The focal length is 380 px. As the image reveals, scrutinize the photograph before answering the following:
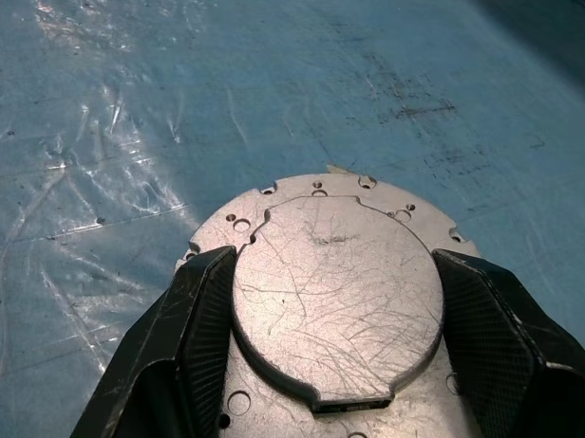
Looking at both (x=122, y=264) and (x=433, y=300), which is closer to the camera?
(x=433, y=300)

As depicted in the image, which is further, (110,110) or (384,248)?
(110,110)

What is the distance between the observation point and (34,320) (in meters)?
0.116

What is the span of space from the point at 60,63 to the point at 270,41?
12.6 centimetres

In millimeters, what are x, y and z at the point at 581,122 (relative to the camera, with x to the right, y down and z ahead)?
(225, -75, 289)

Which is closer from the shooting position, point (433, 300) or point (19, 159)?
point (433, 300)

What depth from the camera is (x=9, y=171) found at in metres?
0.144

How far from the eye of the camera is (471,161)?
0.222 m

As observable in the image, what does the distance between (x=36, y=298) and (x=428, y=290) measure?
0.120 m

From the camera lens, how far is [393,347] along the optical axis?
3.27 inches

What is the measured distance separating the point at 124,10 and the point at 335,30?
147 mm

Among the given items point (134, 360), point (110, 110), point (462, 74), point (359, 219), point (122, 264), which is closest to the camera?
point (134, 360)

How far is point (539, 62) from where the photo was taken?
34.4 cm

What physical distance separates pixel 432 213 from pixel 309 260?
0.151 feet

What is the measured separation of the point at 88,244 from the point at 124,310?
3.0 cm

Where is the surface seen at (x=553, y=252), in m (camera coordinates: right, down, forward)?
(0.135, 0.018, 0.193)

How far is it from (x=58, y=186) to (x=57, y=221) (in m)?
0.017

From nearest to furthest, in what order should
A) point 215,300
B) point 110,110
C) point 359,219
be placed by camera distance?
1. point 215,300
2. point 359,219
3. point 110,110

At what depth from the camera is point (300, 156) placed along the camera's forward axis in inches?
7.47

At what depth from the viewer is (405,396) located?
81mm

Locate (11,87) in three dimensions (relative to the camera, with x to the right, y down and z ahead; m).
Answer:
(-0.129, -0.060, 0.169)

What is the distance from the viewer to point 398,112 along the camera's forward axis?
9.29 inches

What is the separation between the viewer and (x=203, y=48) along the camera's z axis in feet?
0.737
